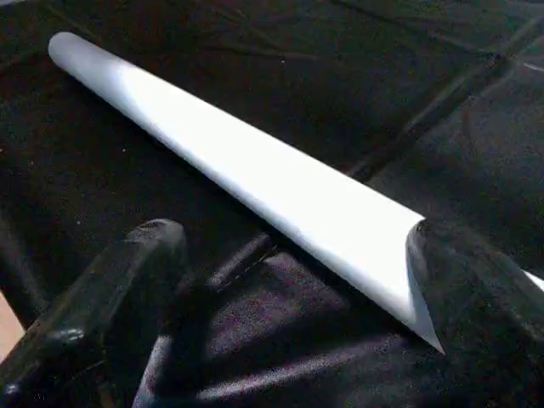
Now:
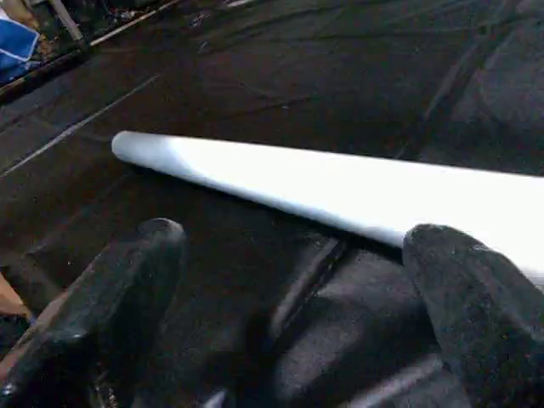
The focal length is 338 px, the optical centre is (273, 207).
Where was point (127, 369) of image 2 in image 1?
on the gripper
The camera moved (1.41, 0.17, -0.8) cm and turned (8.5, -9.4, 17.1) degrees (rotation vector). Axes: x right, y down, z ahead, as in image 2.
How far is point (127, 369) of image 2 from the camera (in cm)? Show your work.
In image 1: it moves with the camera, so can't triangulate
Depth ≈ 6.7 cm
